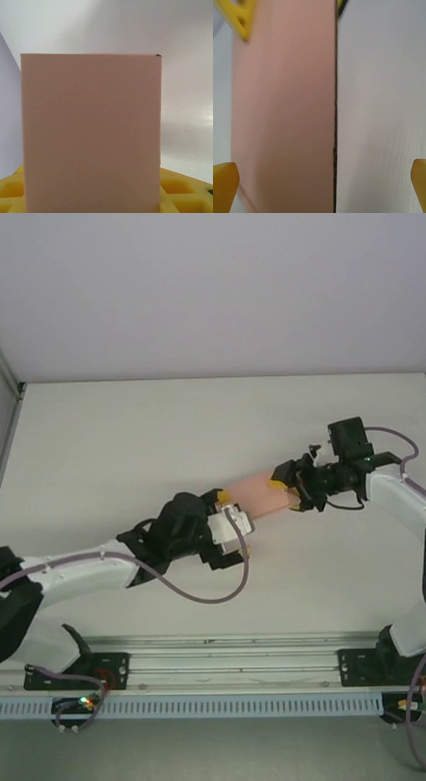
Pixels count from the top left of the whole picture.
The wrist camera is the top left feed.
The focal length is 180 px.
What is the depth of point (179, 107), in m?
0.181
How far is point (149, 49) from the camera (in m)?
0.176
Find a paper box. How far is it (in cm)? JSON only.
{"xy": [90, 130], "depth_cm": 5.5}
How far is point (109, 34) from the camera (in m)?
0.210
